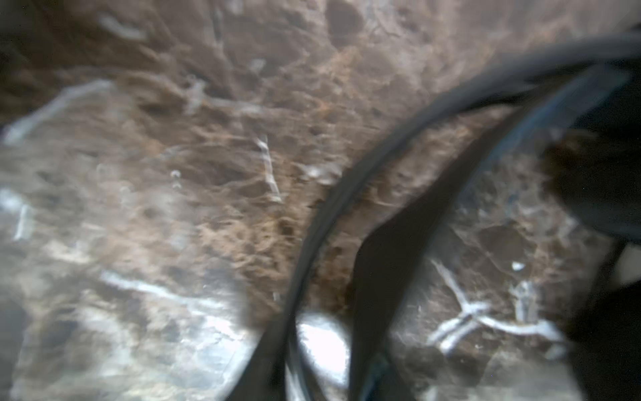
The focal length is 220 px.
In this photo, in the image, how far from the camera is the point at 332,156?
0.310 ft

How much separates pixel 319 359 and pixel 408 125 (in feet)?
0.351

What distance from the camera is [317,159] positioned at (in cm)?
9.4

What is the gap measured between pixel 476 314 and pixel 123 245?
0.534 feet

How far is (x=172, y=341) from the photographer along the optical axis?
9.6 cm

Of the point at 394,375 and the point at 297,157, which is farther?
the point at 297,157

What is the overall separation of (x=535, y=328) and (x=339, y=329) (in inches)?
4.15

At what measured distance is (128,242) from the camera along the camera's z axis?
0.089 metres

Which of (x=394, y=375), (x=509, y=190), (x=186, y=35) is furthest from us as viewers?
(x=509, y=190)

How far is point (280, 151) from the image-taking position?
0.301ft

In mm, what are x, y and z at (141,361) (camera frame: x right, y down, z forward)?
(-75, 64, 95)

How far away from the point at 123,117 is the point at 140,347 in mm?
88

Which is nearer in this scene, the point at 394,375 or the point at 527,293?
the point at 394,375

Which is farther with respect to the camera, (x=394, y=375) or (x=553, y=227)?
(x=553, y=227)

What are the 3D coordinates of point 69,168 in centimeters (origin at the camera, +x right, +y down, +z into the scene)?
(-9.3, -1.1, 8.4)

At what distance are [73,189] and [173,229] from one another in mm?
38

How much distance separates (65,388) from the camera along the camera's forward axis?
9.3 centimetres

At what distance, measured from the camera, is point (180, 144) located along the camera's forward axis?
0.087 m

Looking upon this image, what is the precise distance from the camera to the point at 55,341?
0.090m

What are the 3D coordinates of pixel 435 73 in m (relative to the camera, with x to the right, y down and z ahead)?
(0.050, -0.051, 0.096)

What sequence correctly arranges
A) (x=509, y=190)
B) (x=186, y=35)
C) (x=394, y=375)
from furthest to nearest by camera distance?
(x=509, y=190)
(x=186, y=35)
(x=394, y=375)

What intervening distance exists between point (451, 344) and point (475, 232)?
0.054 m

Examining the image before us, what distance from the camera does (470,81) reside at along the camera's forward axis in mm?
98
